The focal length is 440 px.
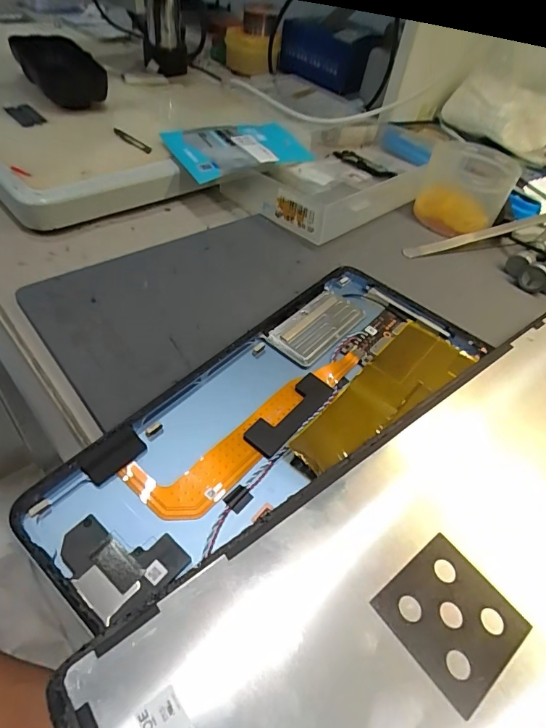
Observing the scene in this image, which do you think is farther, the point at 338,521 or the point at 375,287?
the point at 375,287

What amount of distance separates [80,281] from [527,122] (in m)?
0.435

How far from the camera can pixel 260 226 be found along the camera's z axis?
0.311 m

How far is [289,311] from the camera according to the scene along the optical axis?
24.3 cm

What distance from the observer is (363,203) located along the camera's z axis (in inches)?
12.04

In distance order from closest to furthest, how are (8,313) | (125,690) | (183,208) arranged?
(125,690)
(8,313)
(183,208)

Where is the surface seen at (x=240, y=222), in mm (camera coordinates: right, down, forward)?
(-23, -103, 317)

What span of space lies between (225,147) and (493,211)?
208 mm

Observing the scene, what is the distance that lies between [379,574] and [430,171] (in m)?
0.308

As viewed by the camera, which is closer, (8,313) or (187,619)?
(187,619)

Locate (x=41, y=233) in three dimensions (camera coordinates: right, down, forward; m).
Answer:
(-0.150, -0.085, 0.283)

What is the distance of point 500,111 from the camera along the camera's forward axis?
0.414m

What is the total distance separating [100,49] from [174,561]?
24.06 inches

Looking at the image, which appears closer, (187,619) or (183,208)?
(187,619)

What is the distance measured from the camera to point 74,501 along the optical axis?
16.7 cm

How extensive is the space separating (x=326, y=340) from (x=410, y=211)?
187 mm

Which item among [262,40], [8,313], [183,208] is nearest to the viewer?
[8,313]

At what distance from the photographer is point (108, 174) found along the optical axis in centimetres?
30.0

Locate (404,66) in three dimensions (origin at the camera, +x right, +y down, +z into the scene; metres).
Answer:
(0.126, -0.286, 0.420)

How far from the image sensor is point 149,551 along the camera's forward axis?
0.156 metres

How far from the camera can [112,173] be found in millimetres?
302

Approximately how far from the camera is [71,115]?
0.351 m
